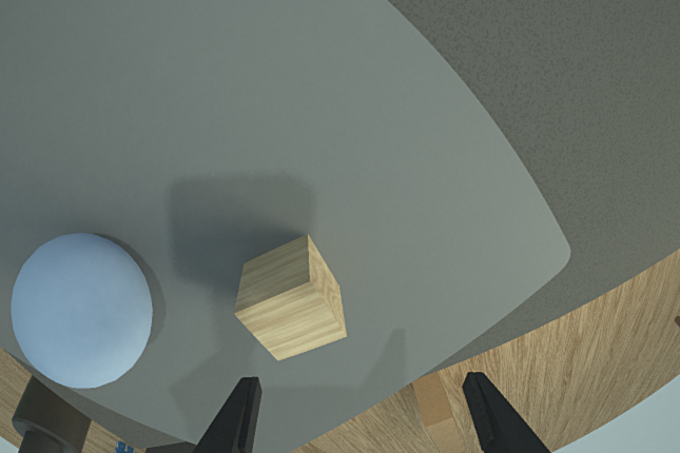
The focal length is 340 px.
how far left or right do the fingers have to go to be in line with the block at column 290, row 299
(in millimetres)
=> 26 mm to the left
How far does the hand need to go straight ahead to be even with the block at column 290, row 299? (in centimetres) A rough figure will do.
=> ~3 cm
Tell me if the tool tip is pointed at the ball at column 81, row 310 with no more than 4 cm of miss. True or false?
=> False
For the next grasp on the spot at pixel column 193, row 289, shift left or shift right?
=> Left
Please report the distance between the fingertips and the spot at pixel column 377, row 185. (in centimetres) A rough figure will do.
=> ~8 cm
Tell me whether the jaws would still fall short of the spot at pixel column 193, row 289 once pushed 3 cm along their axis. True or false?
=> True
